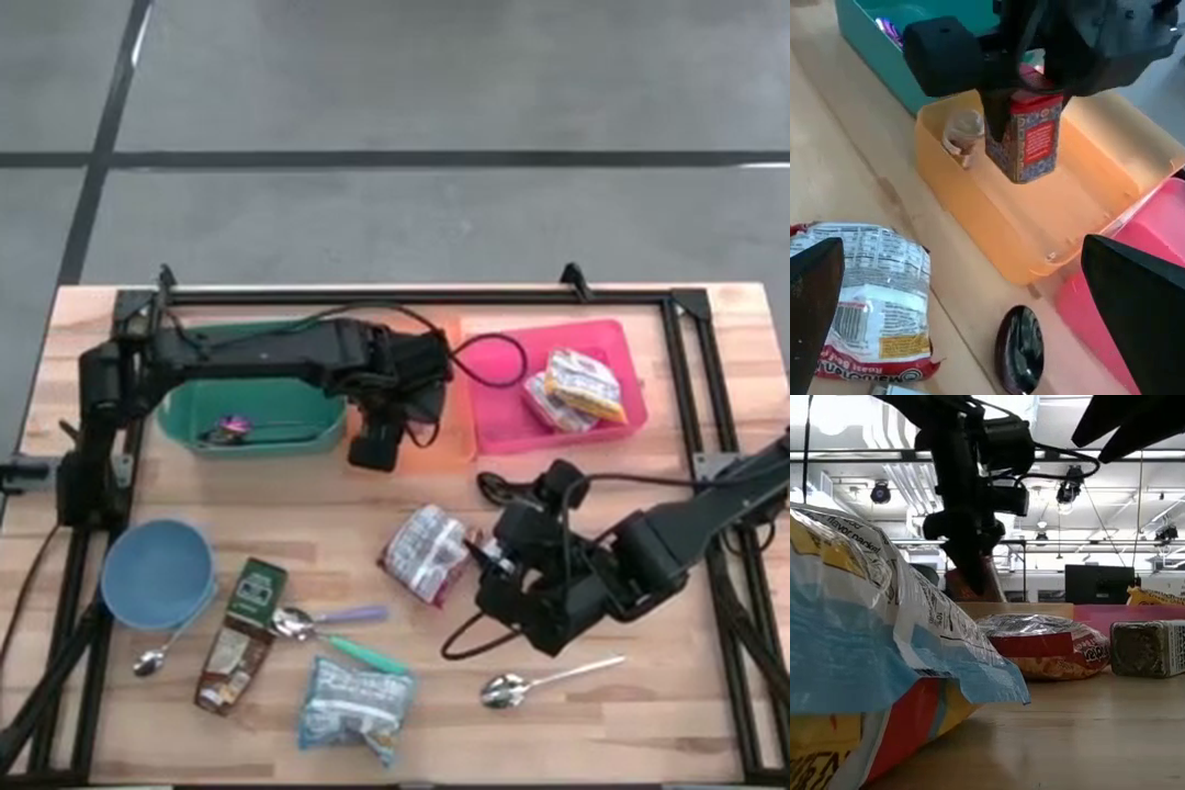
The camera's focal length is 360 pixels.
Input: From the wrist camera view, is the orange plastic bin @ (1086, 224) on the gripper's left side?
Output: no
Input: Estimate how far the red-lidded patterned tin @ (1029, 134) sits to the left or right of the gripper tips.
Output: 6.1cm right
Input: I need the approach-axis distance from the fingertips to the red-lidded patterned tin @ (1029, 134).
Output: 19.1cm
